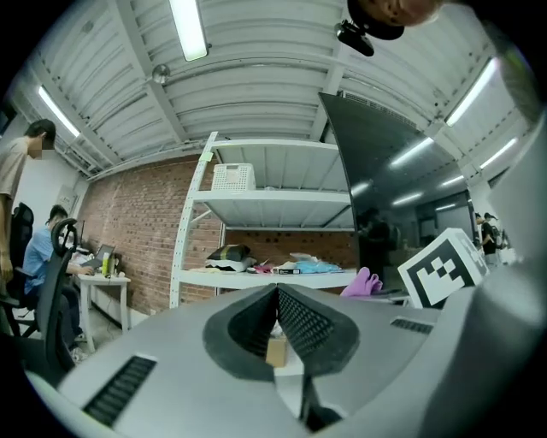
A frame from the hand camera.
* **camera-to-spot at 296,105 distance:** 130.1cm
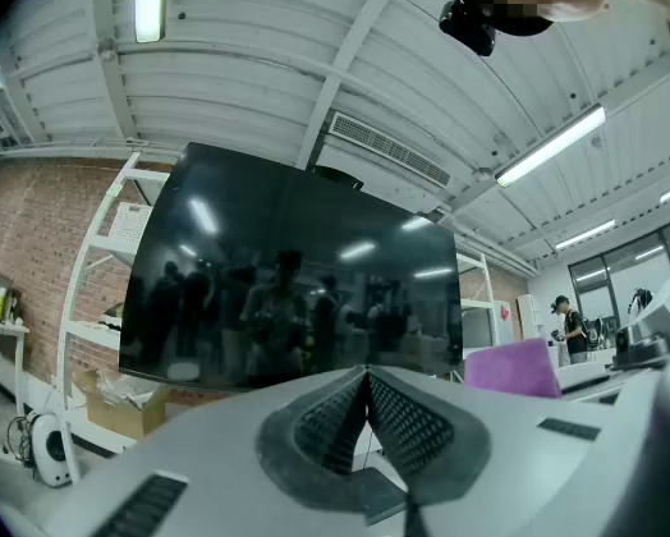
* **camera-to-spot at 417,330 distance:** 66.8cm
